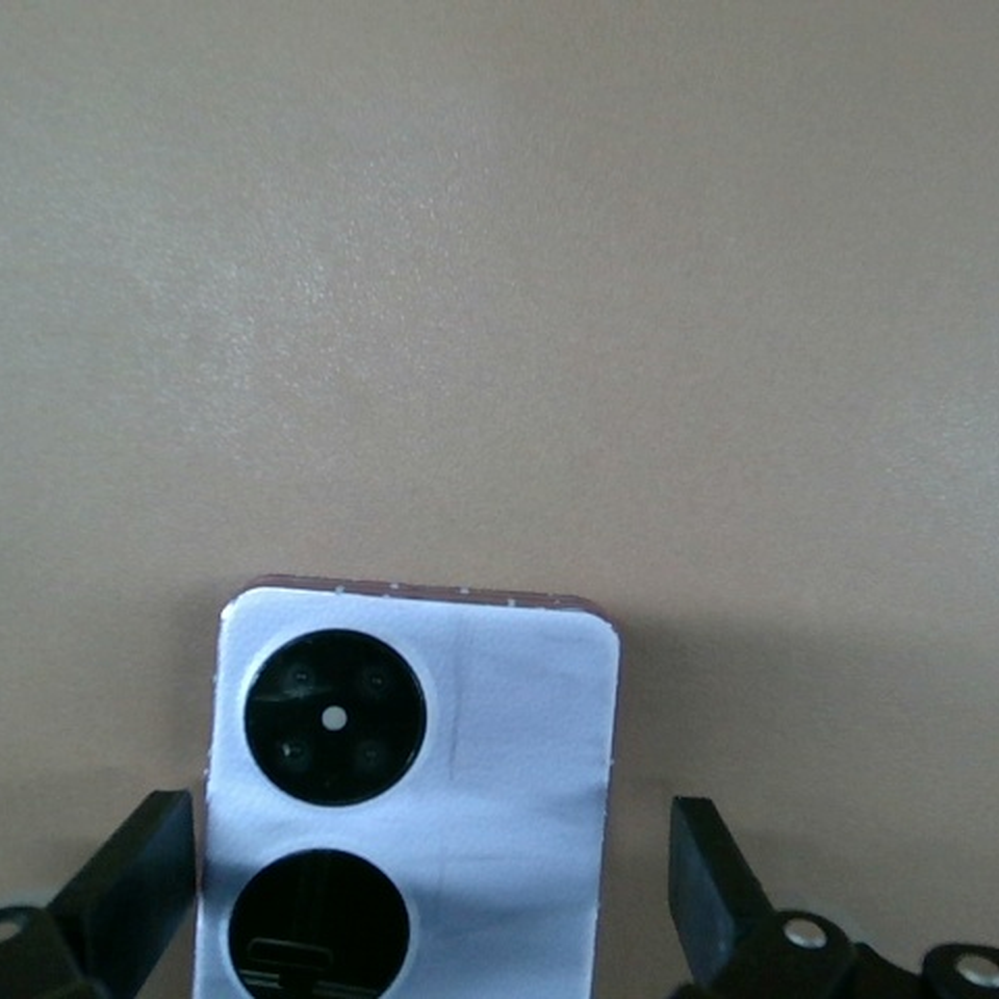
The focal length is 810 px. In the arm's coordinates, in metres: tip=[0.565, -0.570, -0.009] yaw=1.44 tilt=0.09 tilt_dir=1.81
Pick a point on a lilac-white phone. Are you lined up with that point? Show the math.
Lilac-white phone: at (419, 800)
Going straight down, the gripper lands at: (434, 813)
Gap right in the picture ≈ -0.003 m
Gap up in the picture ≈ 0.014 m
Picture right, in the arm's axes = (cos(yaw), sin(yaw)) = (cos(1.44), sin(1.44)) = (0.130, 0.991)
Picture up, in the arm's axes = (-sin(yaw), cos(yaw)) = (-0.991, 0.130)
Move = gap right * picture right + gap up * picture up = -0.003 * (0.130, 0.991) + 0.014 * (-0.991, 0.130) = (-0.014, -0.001) m
Target = tip + move = (0.565, -0.570) + (-0.014, -0.001) = (0.551, -0.571) m
Length of the move = sqrt((-0.014)^2 + (-0.001)^2) = 0.014 m
Lined up (within 0.02 m)? 0.014 < 0.02, so yes
